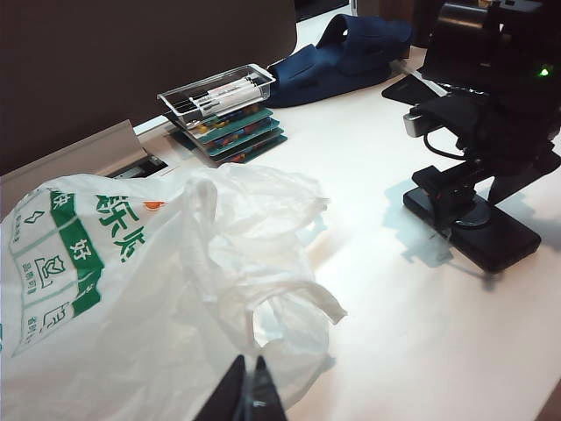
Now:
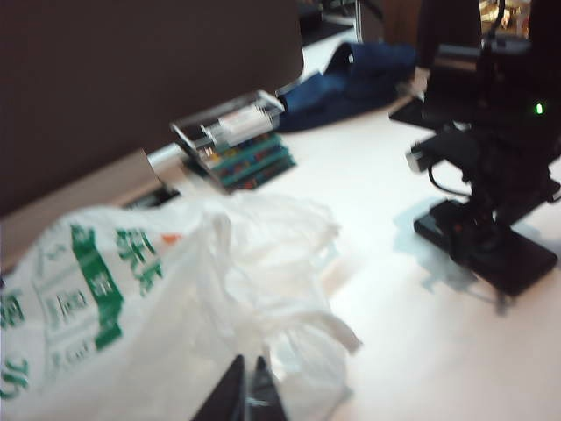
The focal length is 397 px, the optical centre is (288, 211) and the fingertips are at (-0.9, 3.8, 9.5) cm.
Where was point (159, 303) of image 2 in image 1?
[141, 268]
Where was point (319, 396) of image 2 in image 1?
[302, 364]
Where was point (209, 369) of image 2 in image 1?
[191, 335]
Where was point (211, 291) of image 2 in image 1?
[194, 256]
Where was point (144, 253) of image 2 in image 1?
[125, 220]
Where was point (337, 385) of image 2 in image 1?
[320, 353]
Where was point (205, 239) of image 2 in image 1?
[189, 204]
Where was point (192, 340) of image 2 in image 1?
[173, 305]
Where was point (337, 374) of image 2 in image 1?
[320, 343]
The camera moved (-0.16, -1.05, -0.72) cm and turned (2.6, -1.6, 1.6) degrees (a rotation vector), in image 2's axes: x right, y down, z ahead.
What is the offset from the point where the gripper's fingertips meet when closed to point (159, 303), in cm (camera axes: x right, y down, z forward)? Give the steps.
In image 1: (141, 268)
Lens distortion: small
Without the rotation = (141, 268) rotated by (-2.6, 1.6, -1.6) degrees = (154, 290)
Shift in y = 290 - 303 = -13 px
Pixels from centre = 290 - 211 = 79 px
Depth = (focal length × move down - pixels from centre × move ahead) / shift = (397 × (-1.05) - 79 × (-0.72)) / (-13) = (-416.85 - (-56.88)) / (-13) = -359.97 / (-13) = 27.7 cm
Right of the camera ≈ -8.9 cm
Down from the camera ≈ 6.3 cm
Offset = (right, down, depth) - fingertips = (-8.9, 6.3, 27.7) - (-0.9, 3.8, 9.5) = (-8.0, 2.5, 18.2) cm
Between the fingers? no
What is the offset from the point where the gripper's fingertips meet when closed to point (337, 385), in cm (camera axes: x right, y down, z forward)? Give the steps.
In image 1: (320, 353)
Lens distortion: small, but the shift is too small to rely on once the turn is undone
Depth ≈ 32.6 cm
Right of the camera = (x - centre x) × depth / focal length = (337 - 288) × 32.6 / 397 = 4.0 cm
Down from the camera = (y - centre y) × depth / focal length = (385 - 211) × 32.6 / 397 = 14.3 cm
Offset = (right, down, depth) - fingertips = (4.0, 14.3, 32.6) - (-0.9, 3.8, 9.5) = (4.9, 10.5, 23.1) cm
Between the fingers? no
